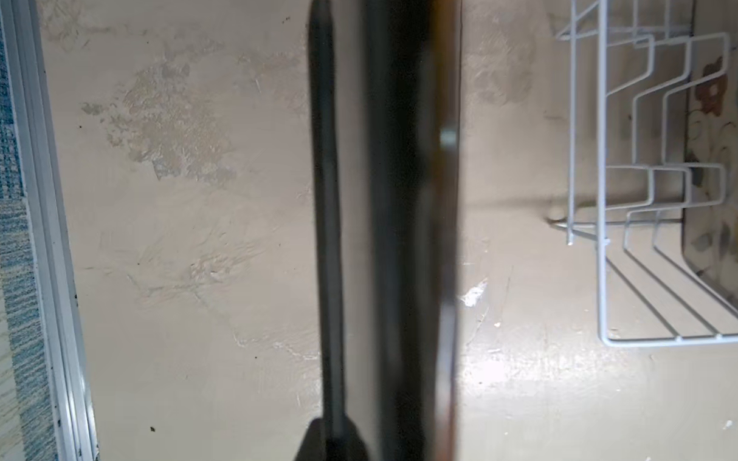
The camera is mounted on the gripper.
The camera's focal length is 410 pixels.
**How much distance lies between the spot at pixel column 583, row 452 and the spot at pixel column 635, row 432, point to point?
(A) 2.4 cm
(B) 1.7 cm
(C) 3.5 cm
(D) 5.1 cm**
D

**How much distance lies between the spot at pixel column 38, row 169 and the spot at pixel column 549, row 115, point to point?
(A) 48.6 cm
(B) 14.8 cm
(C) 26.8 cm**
A

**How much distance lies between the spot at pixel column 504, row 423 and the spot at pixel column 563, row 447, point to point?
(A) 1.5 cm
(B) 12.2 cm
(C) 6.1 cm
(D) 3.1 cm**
C

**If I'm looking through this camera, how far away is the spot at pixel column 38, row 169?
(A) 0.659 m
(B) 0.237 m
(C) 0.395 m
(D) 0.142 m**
C

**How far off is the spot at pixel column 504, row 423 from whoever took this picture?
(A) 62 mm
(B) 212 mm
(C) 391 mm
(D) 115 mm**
C

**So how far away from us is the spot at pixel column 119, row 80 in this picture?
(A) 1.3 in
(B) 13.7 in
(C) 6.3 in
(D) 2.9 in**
B

